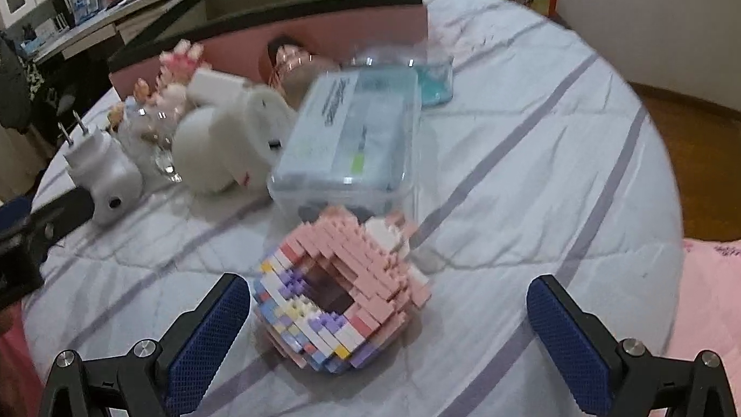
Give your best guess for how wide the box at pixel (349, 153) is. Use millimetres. about 54 millimeters
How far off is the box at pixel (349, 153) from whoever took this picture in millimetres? about 129 millimeters
